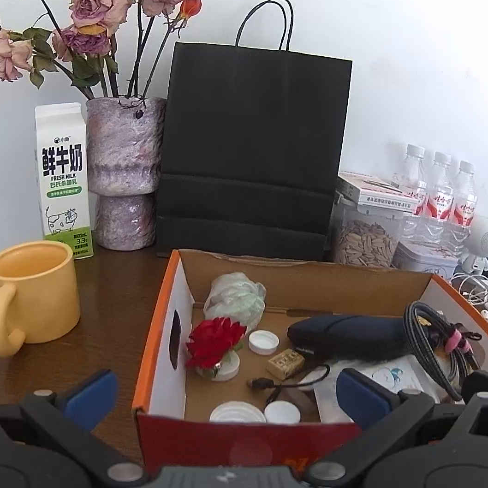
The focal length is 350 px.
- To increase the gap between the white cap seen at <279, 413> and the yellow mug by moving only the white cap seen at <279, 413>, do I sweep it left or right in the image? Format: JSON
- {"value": "right"}
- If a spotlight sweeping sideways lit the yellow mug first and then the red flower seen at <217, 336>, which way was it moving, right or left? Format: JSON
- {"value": "right"}
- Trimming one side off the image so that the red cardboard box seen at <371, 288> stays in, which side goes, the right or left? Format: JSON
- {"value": "left"}
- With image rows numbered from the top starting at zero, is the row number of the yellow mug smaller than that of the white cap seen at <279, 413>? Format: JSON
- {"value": "yes"}
